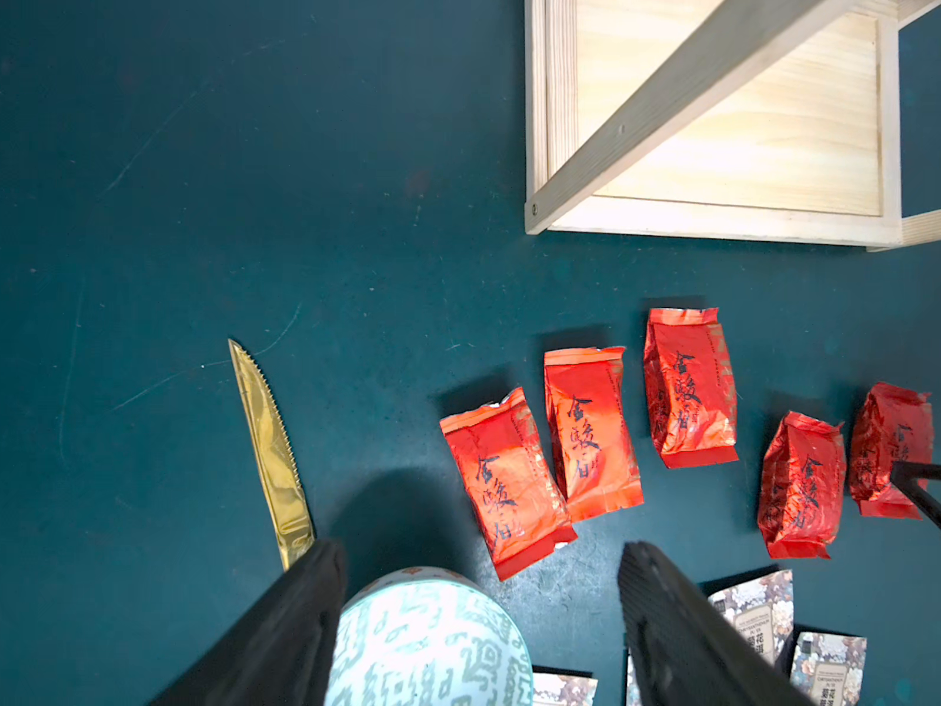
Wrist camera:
Q: What does the red bags measure across?
A: approx. 48 mm
Q: I'd like to know which is nearer the camera: the red bags or the shelf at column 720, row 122.
A: the red bags
Q: Determine the length of the red bags.
A: approx. 93 mm
Q: Give me the direct distance from the shelf to the red bags at column 506, row 483.
A: approx. 270 mm
